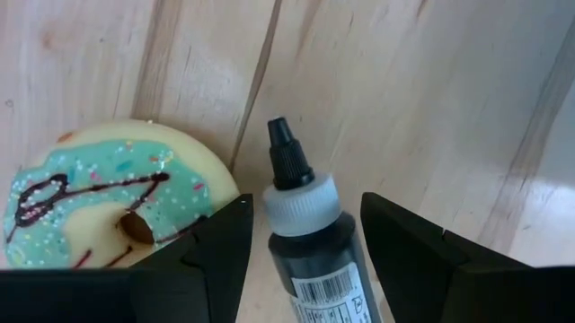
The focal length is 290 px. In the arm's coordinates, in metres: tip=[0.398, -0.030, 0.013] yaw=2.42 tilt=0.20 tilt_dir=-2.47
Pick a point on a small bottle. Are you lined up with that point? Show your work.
Small bottle: pixel (314, 245)
Spot straight below the gripper: (314, 208)
Offset right in the image ≈ -0.002 m
Offset up in the image ≈ -0.006 m
Image right, in the arm's axes = (cos(yaw), sin(yaw)) = (cos(2.42), sin(2.42)) = (-0.751, 0.661)
Image up, in the arm's axes = (-sin(yaw), cos(yaw)) = (-0.661, -0.751)
Move = offset right × image right + offset up × image up = -0.002 × (-0.751, 0.661) + (-0.006) × (-0.661, -0.751) = (0.005, 0.003) m
Goal = tip + move = (0.398, -0.030) + (0.005, 0.003) = (0.403, -0.027) m
Length of the move = √(0.005² + 0.003²) = 0.006 m
Lined up (within 0.02 m)? 0.006 < 0.02, so yes
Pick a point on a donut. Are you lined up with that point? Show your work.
Donut: pixel (114, 193)
Spot straight below the gripper: (314, 208)
Offset right in the image ≈ -0.067 m
Offset up in the image ≈ 0.009 m
Image right, in the arm's axes = (cos(yaw), sin(yaw)) = (cos(2.42), sin(2.42)) = (-0.751, 0.661)
Image up, in the arm's axes = (-sin(yaw), cos(yaw)) = (-0.661, -0.751)
Move = offset right × image right + offset up × image up = -0.067 × (-0.751, 0.661) + 0.009 × (-0.661, -0.751) = (0.044, -0.051) m
Goal = tip + move = (0.398, -0.030) + (0.044, -0.051) = (0.442, -0.081) m
Length of the move = √(0.044² + (-0.051)²) = 0.067 m
Lined up (within 0.02 m)? 0.067 ≥ 0.02, so no
